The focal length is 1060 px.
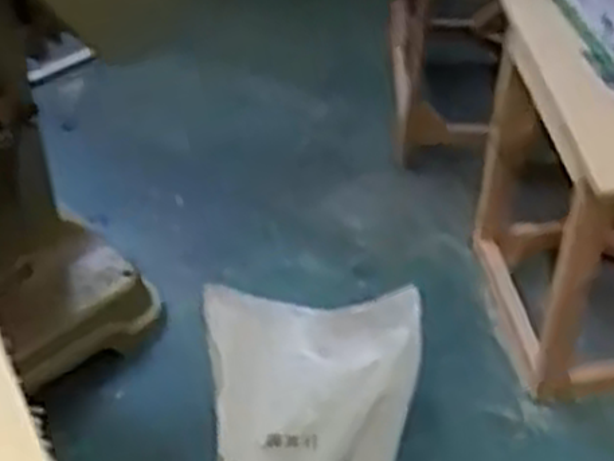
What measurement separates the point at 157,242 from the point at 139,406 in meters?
0.335

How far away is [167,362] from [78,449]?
0.201m

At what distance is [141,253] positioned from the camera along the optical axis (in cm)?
187.5

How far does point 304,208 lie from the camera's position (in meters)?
1.927

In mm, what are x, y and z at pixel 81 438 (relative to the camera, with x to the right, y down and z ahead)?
(-341, 314, 1587)

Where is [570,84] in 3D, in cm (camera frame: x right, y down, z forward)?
(35.8, -19.9, 144.1)

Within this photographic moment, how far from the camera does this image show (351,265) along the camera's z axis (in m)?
1.889

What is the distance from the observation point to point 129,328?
1.666 m

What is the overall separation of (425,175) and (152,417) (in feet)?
2.306

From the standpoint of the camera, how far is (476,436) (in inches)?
60.92

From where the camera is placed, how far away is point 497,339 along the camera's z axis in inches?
69.48

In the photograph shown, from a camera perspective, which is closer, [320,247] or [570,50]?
[570,50]

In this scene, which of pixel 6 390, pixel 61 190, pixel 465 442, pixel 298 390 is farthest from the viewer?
pixel 61 190

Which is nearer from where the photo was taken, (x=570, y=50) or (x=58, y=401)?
(x=570, y=50)

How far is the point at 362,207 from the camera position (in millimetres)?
1951

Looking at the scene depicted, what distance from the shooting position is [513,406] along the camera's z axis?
5.278 ft

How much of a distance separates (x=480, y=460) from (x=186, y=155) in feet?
2.515

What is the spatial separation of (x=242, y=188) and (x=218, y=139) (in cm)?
10.5

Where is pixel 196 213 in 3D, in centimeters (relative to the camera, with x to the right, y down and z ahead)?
(-19.7, -3.1, 189.5)

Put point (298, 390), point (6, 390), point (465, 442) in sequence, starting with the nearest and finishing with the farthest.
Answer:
point (6, 390) < point (298, 390) < point (465, 442)

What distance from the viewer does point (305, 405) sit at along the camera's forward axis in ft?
4.571

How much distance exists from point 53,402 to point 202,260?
0.360 m

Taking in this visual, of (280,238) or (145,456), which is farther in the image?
(280,238)
